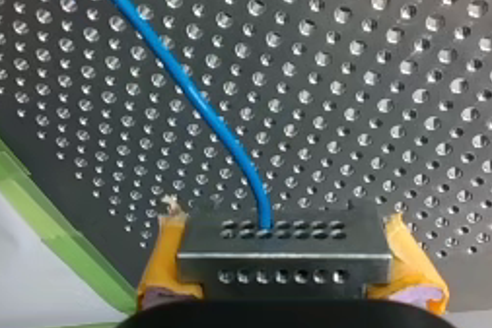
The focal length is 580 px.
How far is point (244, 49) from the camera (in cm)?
32.4
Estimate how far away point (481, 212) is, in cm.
36.6
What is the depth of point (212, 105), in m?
0.353
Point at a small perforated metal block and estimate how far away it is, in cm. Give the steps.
Pixel: (314, 259)
Edge pixels: (177, 260), (389, 250)
Size in the image = √((389 − 177)² + (260 − 250)²) = 212 px
True size ≈ 3.9 cm
Distance from the camera = focal length × true size / size in the image = 580 × 3.9 / 212 = 10.7 cm
